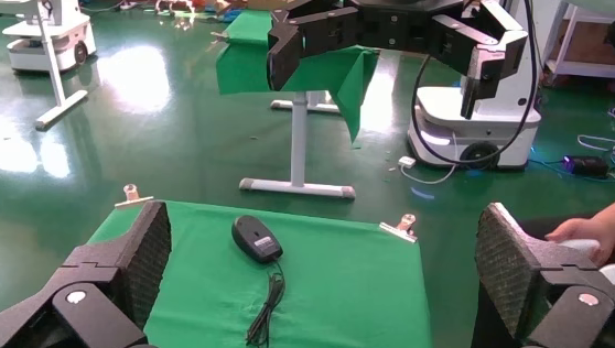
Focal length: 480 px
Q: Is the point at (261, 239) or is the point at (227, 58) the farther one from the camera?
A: Probably the point at (227, 58).
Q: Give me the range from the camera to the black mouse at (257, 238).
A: The depth is 82.3 centimeters.
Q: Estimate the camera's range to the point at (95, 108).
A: It's about 329.2 centimeters away.
